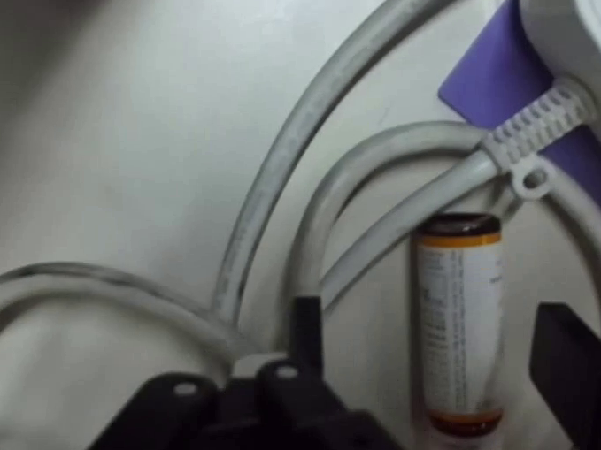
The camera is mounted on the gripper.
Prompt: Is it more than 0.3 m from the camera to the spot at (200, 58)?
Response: No.

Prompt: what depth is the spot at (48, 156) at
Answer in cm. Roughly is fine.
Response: About 20 cm.

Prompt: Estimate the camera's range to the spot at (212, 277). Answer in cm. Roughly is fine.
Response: About 21 cm.

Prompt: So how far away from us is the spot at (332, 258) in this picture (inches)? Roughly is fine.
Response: About 8 in.

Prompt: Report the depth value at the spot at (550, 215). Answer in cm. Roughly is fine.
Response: About 20 cm.

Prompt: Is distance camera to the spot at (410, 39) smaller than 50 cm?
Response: Yes.

